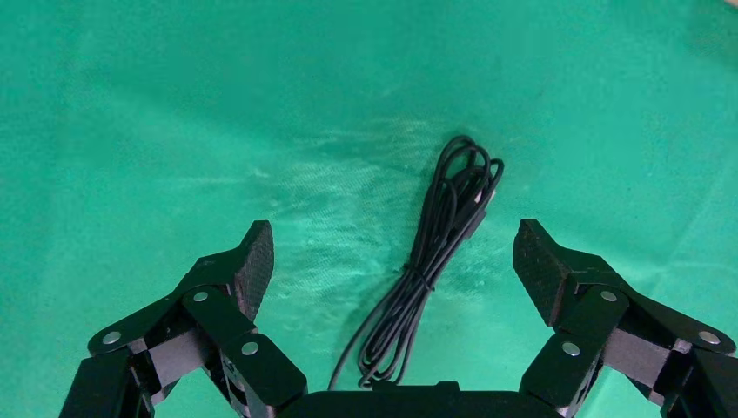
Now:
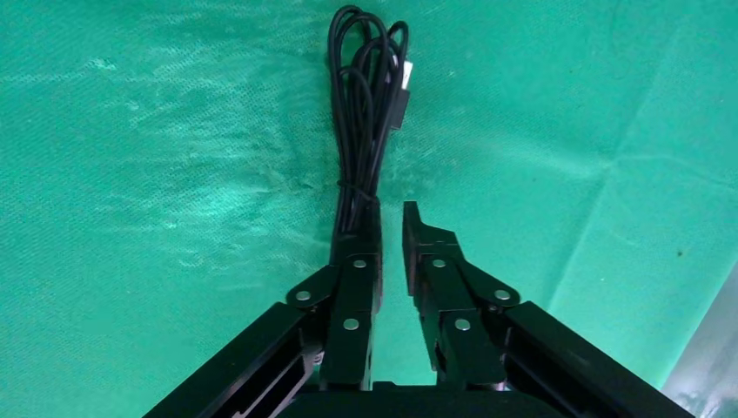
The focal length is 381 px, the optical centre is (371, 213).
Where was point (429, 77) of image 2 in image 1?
[506, 191]
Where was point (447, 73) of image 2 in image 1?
[522, 188]
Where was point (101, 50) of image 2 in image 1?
[260, 163]
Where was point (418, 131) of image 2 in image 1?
[493, 233]
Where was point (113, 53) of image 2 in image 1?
[269, 166]
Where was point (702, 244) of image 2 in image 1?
out of view
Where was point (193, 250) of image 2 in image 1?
[297, 317]
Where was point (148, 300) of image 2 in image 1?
hidden
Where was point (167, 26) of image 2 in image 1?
[309, 147]
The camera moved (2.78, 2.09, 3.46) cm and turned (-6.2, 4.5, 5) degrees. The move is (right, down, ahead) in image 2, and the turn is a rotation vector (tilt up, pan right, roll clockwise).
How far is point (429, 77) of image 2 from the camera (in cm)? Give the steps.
Match in image 1: (506, 191)
Lens distortion: small
Without the rotation = (506, 191) rotated by (6.2, -4.5, -5) degrees = (471, 140)
Parallax in y = 140 − 77 = 63 px
Pixels from centre = 140 − 213 = -73 px
Depth = (focal length × move down − pixels from centre × move ahead) / parallax = (381 × 2.09 − (-73) × 3.46) / 63 = (796.29 − (-252.58)) / 63 = 1048.87 / 63 = 16.6 cm
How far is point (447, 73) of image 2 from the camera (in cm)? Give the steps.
Match in image 1: (522, 188)
Lens distortion: small
Without the rotation = (522, 188) rotated by (6.2, -4.5, -5) degrees = (486, 136)
Parallax in y = 136 − 73 = 63 px
Pixels from centre = 136 − 213 = -77 px
Depth = (focal length × move down − pixels from centre × move ahead) / parallax = (381 × 2.09 − (-77) × 3.46) / 63 = (796.29 − (-266.42)) / 63 = 1062.71 / 63 = 16.9 cm
